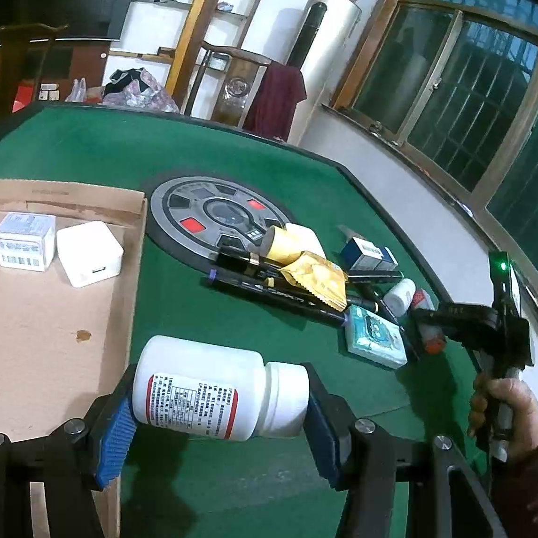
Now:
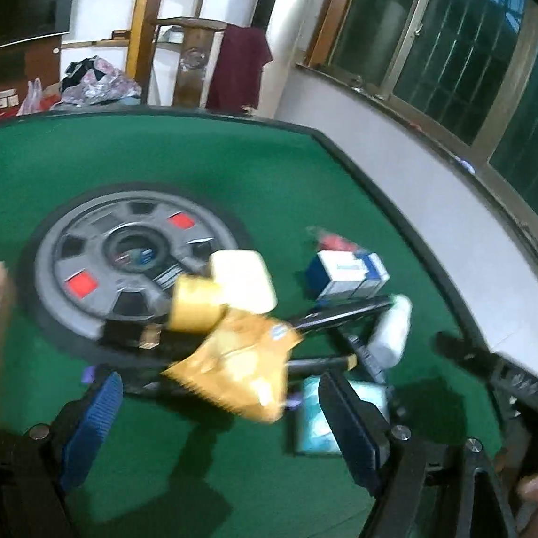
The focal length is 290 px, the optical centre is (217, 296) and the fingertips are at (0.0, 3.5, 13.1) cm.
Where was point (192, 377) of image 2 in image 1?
[293, 274]
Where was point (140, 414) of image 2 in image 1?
[249, 307]
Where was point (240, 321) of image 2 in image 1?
[315, 255]
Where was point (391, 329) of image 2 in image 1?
[401, 291]
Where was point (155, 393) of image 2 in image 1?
[260, 293]
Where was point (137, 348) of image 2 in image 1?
[246, 263]
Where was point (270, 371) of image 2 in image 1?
[338, 281]
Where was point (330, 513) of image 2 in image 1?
[376, 400]
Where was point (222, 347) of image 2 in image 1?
[310, 262]
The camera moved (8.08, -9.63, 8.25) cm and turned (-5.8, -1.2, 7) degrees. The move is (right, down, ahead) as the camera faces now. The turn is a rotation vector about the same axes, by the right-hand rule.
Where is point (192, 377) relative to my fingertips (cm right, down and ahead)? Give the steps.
Match in image 1: (293, 274)
Lens distortion: small
Corrected for the turn = (293, 274) rotated by (5.8, 1.2, -7) degrees = (296, 234)
Parallax in y = 234 - 377 = -143 px
Pixels from centre = 234 - 296 = -62 px
Depth = (focal length * move down - pixels from centre * move ahead) / parallax = (290 * (-9.63) - (-62) * 8.25) / (-143) = (-2792.7 - (-511.5)) / (-143) = -2281.2 / (-143) = 16.0 cm
Right of the camera = (x - centre x) * depth / focal length = (192 - 217) * 16.0 / 290 = -1.4 cm
Down from the camera = (y - centre y) * depth / focal length = (377 - 296) * 16.0 / 290 = 4.5 cm
Offset = (right, down, depth) - fingertips = (-1.4, 4.5, 16.0) - (0.0, 3.5, 13.1) = (-1.4, 1.0, 2.9) cm
Between the fingers? no
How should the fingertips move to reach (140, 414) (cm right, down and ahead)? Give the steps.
Match in image 1: (249, 307)
Lens distortion: too large to triangulate
Estimated depth ≈ 17.4 cm
Right of the camera ≈ -5.0 cm
Down from the camera ≈ 7.7 cm
Offset = (right, down, depth) - fingertips = (-5.0, 7.7, 17.4) - (0.0, 3.5, 13.1) = (-5.0, 4.2, 4.3) cm
Between the fingers? no
